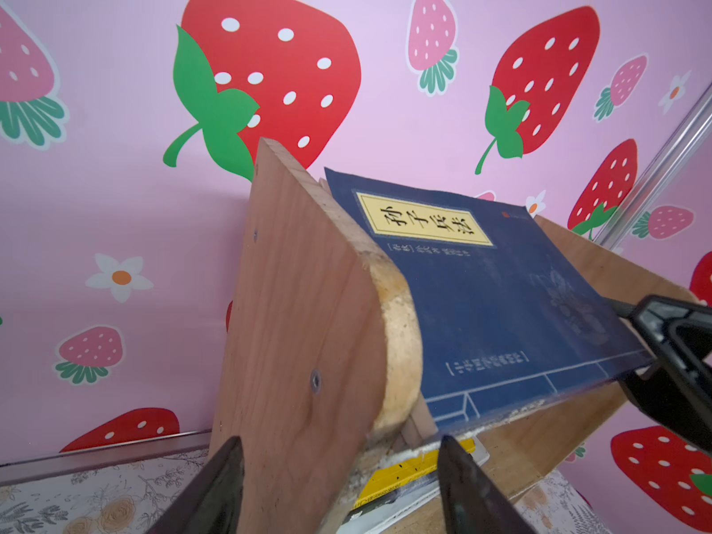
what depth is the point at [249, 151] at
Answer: 333 millimetres.
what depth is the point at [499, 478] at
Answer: 374 millimetres.
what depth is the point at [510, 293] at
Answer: 163 millimetres.
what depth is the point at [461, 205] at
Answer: 208 millimetres.
